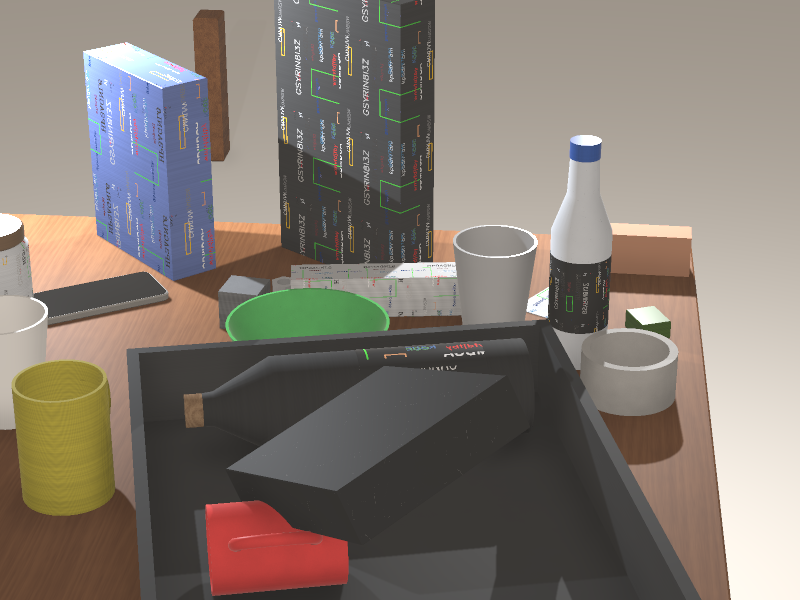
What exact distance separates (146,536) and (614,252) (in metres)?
0.793

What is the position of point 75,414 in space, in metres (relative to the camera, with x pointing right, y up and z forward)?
(-0.272, -0.096, 1.537)

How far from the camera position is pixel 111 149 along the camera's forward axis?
6.726 ft

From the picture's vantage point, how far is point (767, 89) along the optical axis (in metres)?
4.937

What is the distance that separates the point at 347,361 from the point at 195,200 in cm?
43.2

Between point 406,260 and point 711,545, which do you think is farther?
point 406,260

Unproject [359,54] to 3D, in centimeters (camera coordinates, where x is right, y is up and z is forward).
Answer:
(-4.2, 25.7, 191.7)

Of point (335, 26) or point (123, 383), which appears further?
point (335, 26)

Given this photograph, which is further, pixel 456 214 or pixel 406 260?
pixel 456 214

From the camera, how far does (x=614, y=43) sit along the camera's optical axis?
5322 mm

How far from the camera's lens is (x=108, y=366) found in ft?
6.002

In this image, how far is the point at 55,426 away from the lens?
60.49 inches

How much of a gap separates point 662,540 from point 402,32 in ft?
2.245

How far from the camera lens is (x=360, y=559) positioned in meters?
1.505

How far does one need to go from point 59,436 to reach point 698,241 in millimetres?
2630

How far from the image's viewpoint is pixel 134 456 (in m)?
1.515

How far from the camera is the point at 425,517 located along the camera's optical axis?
61.58 inches

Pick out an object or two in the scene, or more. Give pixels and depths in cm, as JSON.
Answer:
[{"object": "block", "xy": [651, 249], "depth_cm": 201.9}]
